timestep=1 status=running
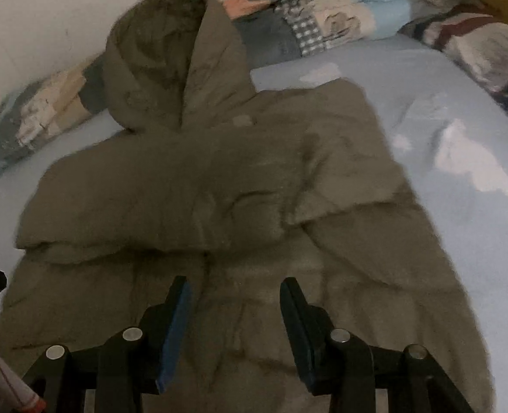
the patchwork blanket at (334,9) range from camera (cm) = 45.8
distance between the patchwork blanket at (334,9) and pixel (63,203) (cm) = 63.2
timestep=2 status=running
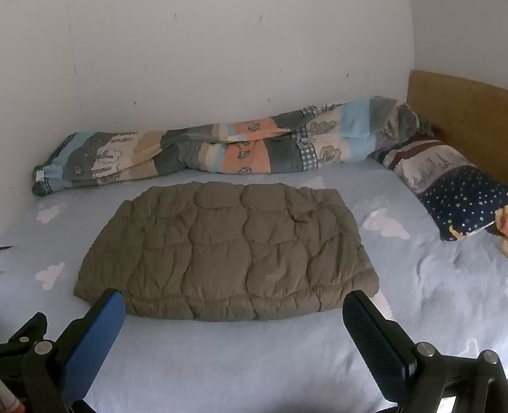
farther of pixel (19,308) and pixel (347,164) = pixel (347,164)
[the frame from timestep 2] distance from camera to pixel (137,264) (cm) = 42.9
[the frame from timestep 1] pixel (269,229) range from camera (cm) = 19.8
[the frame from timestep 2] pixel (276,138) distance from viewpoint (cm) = 104.8
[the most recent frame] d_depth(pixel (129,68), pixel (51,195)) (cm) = 29.2
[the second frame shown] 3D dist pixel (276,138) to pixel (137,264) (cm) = 78.1
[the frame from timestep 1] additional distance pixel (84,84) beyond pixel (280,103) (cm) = 22.1
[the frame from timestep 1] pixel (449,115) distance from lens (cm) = 32.0
